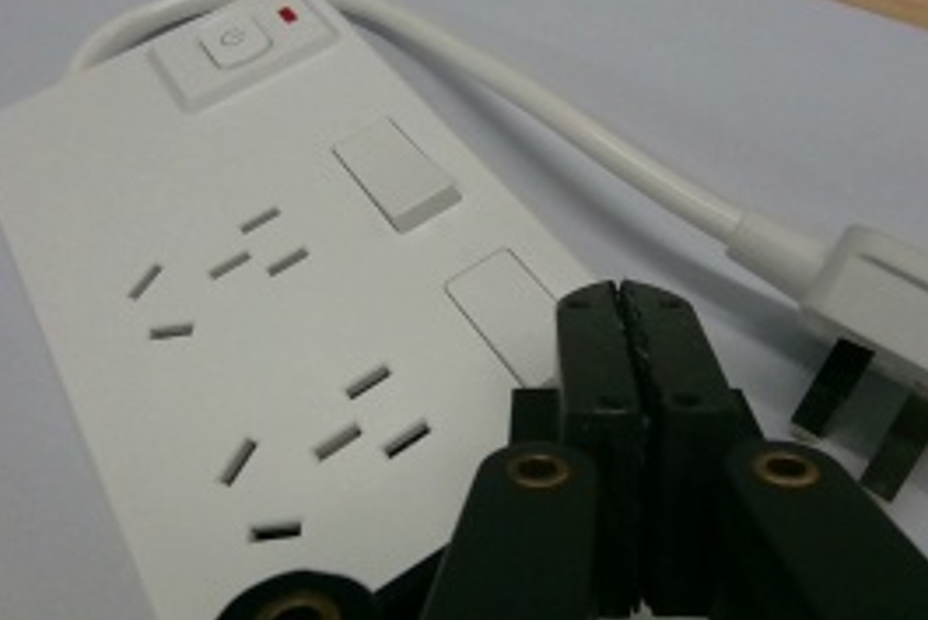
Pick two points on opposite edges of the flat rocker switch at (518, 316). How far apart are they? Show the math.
Physical size ≈ 1.3 cm
Edges: (489, 341), (549, 292)
Size in pixels = √((549 - 489)² + (341 - 292)²) = 77 px
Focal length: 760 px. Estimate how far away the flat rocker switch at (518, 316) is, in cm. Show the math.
Depth = focal length · physical size / size in pixels = 760 · 1.3 / 77 = 12.8 cm
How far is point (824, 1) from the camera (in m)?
0.21
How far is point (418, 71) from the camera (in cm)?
20.4
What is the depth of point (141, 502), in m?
0.12
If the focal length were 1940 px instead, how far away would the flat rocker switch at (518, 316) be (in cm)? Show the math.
Depth = focal length · physical size / size in pixels = 1940 · 1.3 / 77 = 32.8 cm
